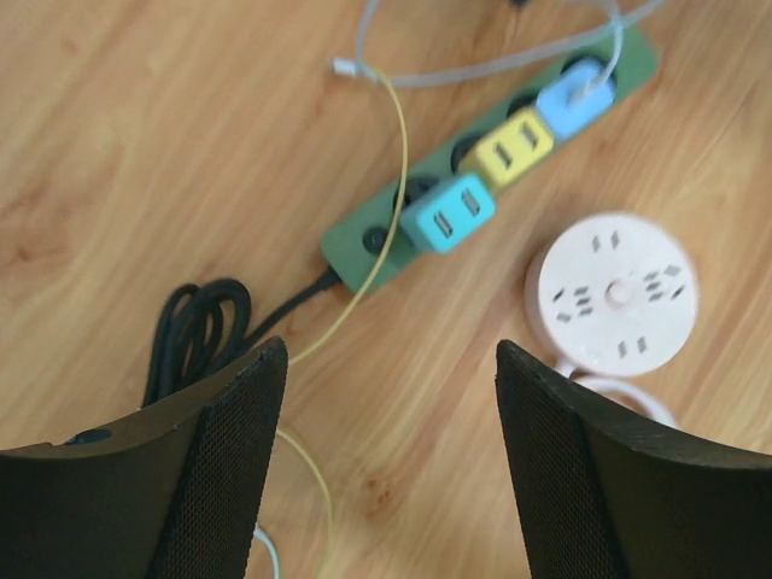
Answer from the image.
nearest to cam (the yellow socket block at x=513, y=147|the green power strip at x=344, y=250): the yellow socket block
the yellow socket block at x=513, y=147 longest visible dimension: 4.3 centimetres
the yellow socket block at x=513, y=147 est. width: 2.6 centimetres
